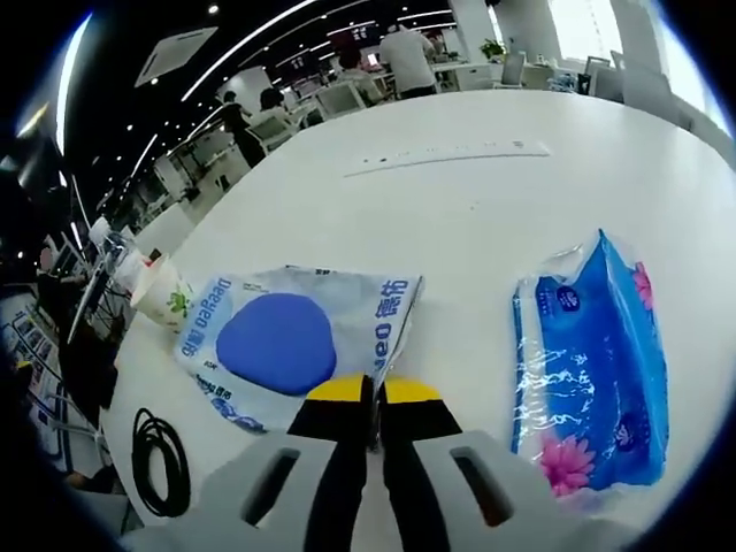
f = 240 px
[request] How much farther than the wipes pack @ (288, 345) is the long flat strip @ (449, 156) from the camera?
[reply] 0.134 m
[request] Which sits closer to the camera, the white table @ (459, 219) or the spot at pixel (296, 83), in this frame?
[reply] The white table @ (459, 219)
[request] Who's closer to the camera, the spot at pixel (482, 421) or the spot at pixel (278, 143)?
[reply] The spot at pixel (482, 421)
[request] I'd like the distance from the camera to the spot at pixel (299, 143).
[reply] 0.685 m
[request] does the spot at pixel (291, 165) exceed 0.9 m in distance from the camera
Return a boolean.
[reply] False
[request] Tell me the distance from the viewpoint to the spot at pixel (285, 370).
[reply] 0.138 m
